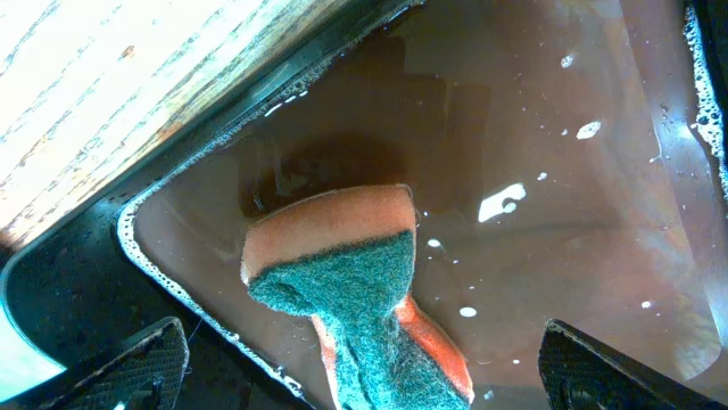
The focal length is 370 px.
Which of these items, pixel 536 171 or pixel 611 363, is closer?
pixel 611 363

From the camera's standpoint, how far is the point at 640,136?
10.8 cm

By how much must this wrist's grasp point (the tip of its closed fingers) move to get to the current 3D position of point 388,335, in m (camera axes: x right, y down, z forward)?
(0.009, 0.007, 0.021)

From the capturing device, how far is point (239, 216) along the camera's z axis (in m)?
0.121

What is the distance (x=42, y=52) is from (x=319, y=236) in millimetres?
87

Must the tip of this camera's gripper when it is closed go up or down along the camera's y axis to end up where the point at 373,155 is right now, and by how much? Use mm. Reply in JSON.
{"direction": "up", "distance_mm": 49}

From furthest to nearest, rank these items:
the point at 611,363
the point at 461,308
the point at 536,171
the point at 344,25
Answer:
the point at 461,308, the point at 536,171, the point at 344,25, the point at 611,363

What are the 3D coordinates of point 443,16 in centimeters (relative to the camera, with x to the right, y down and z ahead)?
(2.1, -4.7, 9.3)

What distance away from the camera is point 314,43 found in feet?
0.312

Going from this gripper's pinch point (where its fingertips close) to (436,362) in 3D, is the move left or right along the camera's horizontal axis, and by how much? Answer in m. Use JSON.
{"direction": "right", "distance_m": 0.027}

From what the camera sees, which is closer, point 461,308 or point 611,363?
point 611,363

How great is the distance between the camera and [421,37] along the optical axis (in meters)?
0.095

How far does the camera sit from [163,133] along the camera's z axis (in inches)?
4.19

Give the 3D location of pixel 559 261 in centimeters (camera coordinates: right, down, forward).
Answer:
(7.1, 2.1, 13.1)

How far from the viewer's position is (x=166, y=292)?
0.131 m

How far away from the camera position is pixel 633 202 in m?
0.119

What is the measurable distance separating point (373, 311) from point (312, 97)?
63 millimetres

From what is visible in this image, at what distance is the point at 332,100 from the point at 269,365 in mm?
115

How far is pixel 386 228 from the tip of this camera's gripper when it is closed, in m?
0.029

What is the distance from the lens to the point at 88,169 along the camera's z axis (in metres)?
0.111

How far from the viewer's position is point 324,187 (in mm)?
116

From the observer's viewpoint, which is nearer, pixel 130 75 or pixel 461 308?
pixel 130 75

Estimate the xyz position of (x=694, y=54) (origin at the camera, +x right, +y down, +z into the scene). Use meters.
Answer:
(0.089, -0.040, 0.098)

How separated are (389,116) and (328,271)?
0.047 metres

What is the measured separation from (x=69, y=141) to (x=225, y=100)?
0.162 ft

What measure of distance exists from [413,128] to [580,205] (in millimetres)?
62

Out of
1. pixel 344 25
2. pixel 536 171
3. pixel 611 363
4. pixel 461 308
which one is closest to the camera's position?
pixel 611 363
